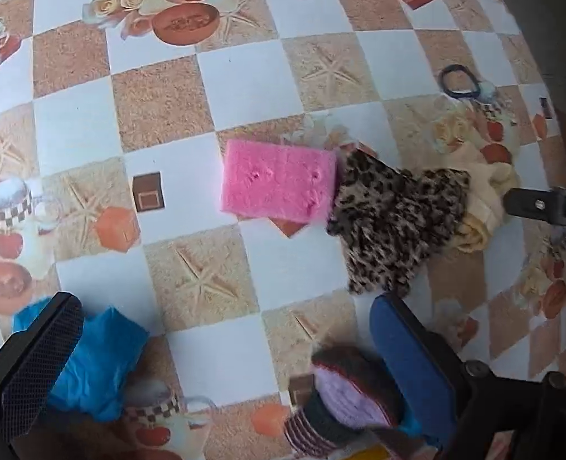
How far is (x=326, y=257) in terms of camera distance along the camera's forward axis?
23.5cm

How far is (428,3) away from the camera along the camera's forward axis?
26.5cm

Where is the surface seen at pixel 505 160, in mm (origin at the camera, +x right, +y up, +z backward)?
(218, 59, -275)

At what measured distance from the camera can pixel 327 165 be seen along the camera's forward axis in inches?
8.39

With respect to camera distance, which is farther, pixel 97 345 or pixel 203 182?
pixel 203 182

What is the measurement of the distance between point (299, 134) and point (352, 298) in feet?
0.397

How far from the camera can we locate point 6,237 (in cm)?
18.8

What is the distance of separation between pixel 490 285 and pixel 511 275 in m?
0.031

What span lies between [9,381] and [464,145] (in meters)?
0.324

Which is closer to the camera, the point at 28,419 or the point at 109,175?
the point at 28,419

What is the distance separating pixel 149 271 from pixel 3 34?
0.243 m

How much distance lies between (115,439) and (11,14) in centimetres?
36.7

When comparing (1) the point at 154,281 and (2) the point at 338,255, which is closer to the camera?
(1) the point at 154,281

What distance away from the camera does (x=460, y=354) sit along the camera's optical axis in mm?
260

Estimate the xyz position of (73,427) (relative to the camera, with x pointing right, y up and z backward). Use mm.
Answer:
(-149, -157, -194)

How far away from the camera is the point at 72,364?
0.498 ft

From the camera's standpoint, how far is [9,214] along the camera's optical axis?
188mm

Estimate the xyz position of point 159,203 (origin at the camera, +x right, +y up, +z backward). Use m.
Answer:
(-0.080, 0.017, -0.213)

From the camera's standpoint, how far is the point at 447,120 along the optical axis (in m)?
0.261

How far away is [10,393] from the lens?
5.6cm

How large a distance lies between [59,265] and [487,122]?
0.375 metres

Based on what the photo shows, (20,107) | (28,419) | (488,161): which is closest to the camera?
(28,419)

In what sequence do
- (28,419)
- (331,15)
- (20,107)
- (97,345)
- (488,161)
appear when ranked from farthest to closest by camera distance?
(488,161), (331,15), (20,107), (97,345), (28,419)
